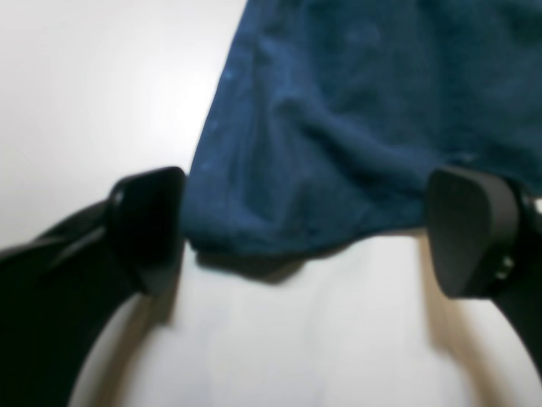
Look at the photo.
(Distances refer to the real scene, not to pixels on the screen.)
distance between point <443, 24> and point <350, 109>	0.058 meters.
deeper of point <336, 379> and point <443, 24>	Point <443, 24>.
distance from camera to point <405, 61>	0.123 meters.
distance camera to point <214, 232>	0.095 meters.
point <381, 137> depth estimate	0.118 meters.
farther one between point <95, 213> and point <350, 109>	Point <350, 109>.
